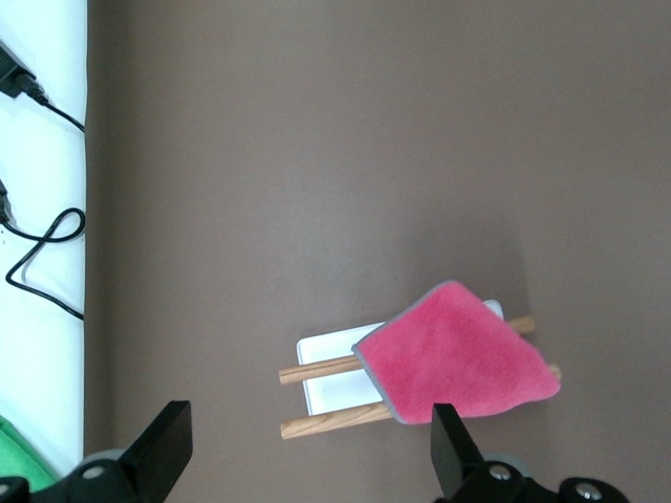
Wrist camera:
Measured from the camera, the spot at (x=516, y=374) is 32.0 centimeters away.
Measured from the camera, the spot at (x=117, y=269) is 51.2 centimeters away.
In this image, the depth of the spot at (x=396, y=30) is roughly 51.8 centimeters.
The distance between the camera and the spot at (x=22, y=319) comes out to 51.5 centimeters.
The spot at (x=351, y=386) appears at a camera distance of 46.2 centimeters.
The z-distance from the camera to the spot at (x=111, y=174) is 53.0 centimeters.
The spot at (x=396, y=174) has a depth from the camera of 49.3 centimeters.
